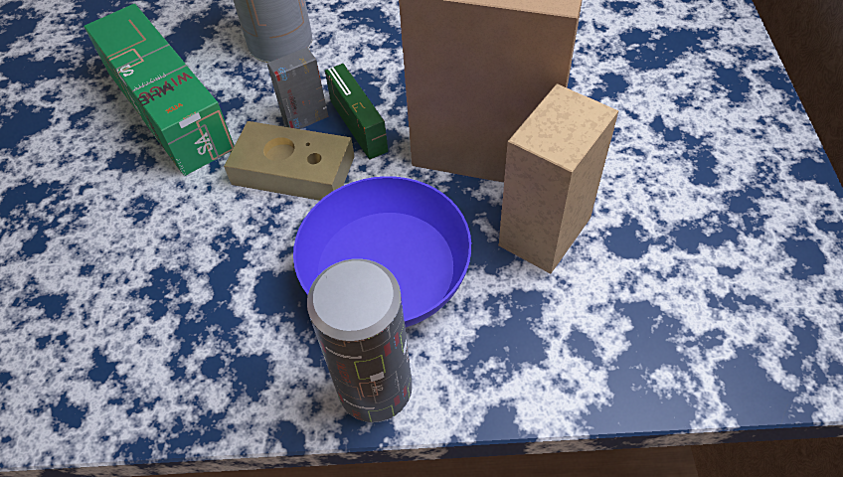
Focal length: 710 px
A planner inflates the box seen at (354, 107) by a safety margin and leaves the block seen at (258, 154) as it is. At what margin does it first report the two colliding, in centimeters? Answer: 0.9 centimetres.
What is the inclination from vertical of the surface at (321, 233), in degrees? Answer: 27 deg.
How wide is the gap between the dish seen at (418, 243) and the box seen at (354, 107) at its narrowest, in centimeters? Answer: 5.2 centimetres.
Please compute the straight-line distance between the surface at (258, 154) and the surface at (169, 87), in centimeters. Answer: 9.5 centimetres.
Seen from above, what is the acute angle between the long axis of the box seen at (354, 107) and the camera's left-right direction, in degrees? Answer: 62 deg.
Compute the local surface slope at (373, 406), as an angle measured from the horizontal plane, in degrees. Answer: 90 deg.
